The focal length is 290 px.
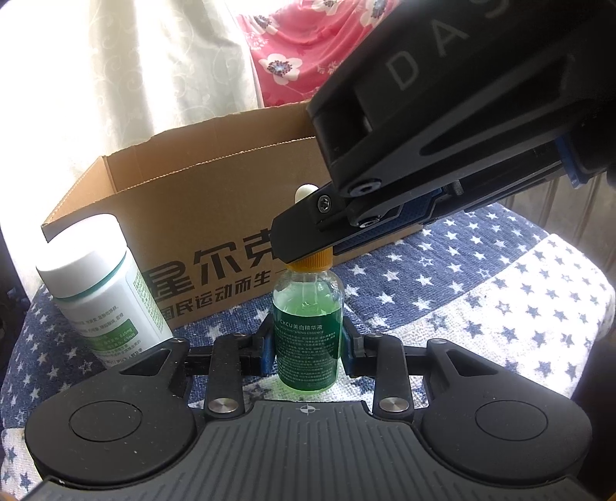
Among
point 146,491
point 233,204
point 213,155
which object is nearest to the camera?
point 146,491

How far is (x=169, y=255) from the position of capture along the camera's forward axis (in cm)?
18.3

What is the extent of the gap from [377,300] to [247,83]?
1098 mm

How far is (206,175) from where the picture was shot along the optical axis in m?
0.166

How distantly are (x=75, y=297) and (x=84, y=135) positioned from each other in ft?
1.816

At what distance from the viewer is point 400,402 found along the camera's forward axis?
0.216 ft

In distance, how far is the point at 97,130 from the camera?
1.567 feet

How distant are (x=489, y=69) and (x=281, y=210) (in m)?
0.183

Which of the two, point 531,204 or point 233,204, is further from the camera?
point 531,204

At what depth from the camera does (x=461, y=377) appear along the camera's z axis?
0.233ft

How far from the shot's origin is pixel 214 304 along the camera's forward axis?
222 millimetres

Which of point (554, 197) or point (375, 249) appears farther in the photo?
point (554, 197)

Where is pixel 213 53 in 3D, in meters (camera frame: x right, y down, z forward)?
(-0.345, -0.786, 0.844)

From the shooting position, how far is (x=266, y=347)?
0.383ft

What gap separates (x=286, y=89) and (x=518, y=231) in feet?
4.469

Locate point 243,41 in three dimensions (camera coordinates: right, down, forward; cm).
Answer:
(-24.6, -87.0, 88.4)

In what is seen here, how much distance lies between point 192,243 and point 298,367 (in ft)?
0.370

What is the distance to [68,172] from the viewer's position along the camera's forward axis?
42.0 cm

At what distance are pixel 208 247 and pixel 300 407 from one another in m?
0.153

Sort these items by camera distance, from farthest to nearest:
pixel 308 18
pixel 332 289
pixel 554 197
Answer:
1. pixel 308 18
2. pixel 554 197
3. pixel 332 289

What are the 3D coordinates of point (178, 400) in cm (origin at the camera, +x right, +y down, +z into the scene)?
(-3.2, 3.4, 6.3)

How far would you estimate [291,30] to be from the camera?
1.248 m
